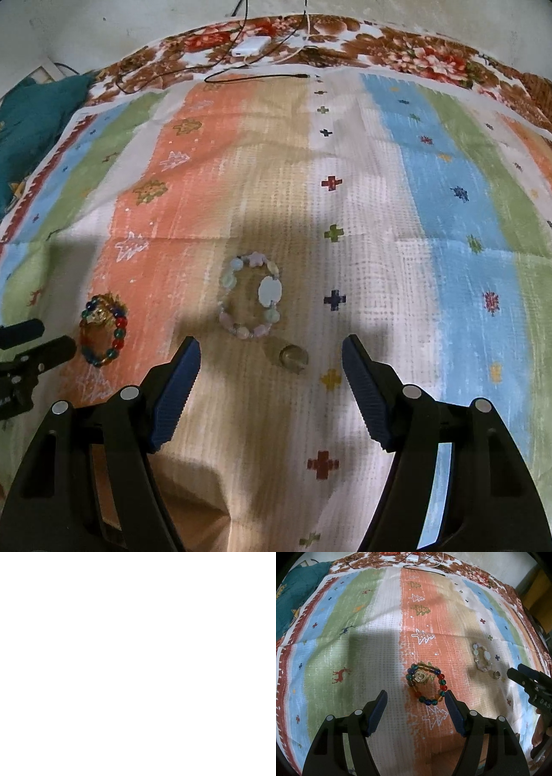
<question>Which is the closer of the two, pixel (475,701) or pixel (381,603)?
A) pixel (475,701)
B) pixel (381,603)</question>
<answer>A</answer>
<question>Which is the closer of the two, pixel (360,606) or pixel (394,744)?
A) pixel (394,744)
B) pixel (360,606)</question>
<answer>A</answer>
<question>Which is the closer of the two, pixel (436,676) or pixel (459,586)?
A) pixel (459,586)
B) pixel (436,676)</question>
<answer>B</answer>
<question>Compute the depth of pixel (451,640) in camera coordinates.
A) 198 millimetres
B) 100 millimetres</question>
<answer>A</answer>
<question>Based on this photo, what's the distance between pixel (381,603) and pixel (459,586)?
A) 243 millimetres
B) 487 millimetres
C) 344 millimetres</question>
<answer>C</answer>
<question>Estimate the real-world distance between pixel (394,744) and pixel (475,701).
A) 152 millimetres
B) 318 millimetres</question>
<answer>A</answer>
